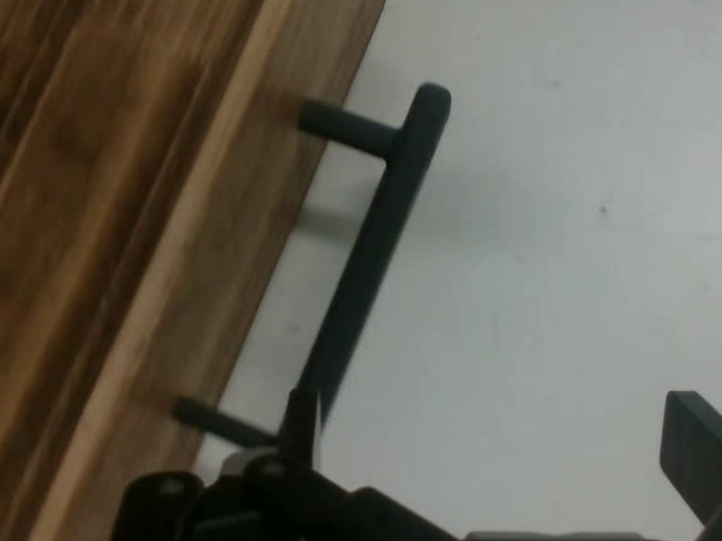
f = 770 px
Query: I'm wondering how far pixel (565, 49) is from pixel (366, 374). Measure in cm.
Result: 18.2cm or so.
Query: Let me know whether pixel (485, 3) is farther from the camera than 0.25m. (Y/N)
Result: Y
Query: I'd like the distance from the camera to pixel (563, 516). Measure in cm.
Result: Roughly 33.5cm from the viewpoint.
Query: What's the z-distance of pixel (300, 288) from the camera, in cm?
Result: Approximately 37.5cm.
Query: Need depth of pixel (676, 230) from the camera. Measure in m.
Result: I'd estimate 0.349m.
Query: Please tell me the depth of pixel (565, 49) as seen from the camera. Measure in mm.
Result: I'd estimate 373mm.
